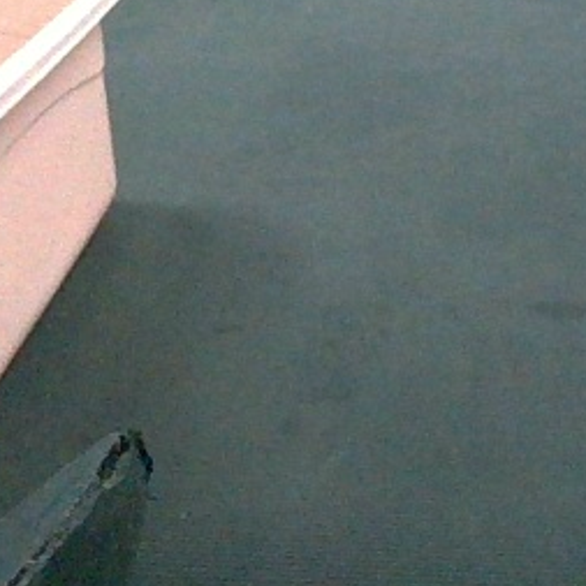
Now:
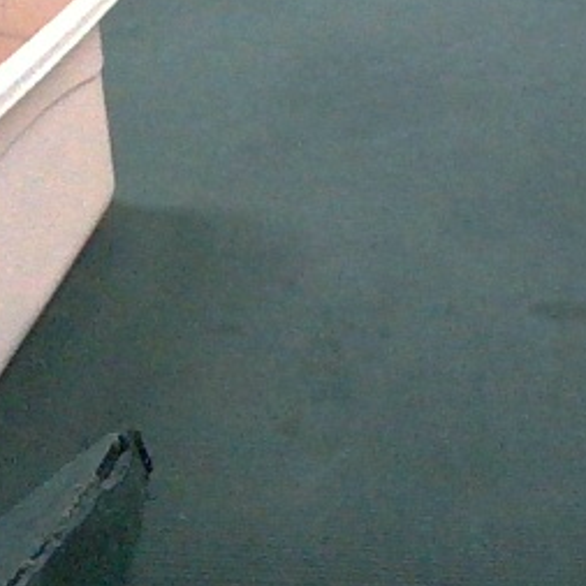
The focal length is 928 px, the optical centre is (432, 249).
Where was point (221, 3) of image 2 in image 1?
[221, 4]
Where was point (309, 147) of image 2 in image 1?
[309, 147]
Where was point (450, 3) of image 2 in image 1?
[449, 4]
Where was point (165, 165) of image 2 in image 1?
[165, 165]
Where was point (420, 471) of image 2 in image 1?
[420, 469]
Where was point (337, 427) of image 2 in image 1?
[337, 426]
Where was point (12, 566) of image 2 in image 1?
on the gripper
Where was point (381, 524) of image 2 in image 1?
[381, 522]
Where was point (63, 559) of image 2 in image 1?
on the gripper
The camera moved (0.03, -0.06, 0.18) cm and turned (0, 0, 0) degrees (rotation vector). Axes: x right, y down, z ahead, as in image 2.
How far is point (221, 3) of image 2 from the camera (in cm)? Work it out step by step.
In image 1: (221, 4)
Lens distortion: small
Without the rotation = (221, 4) rotated by (0, 0, 0) degrees = (221, 4)
Shift in y = 4 - 3 = 1 px, too small to triangulate
Estimated depth: about 97.6 cm
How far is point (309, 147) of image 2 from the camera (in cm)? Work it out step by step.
In image 1: (309, 147)
Lens distortion: small
Without the rotation = (309, 147) rotated by (0, 0, 0) degrees = (309, 147)
Shift in x = 309 - 309 = 0 px, too small to triangulate
Estimated depth: about 67.6 cm
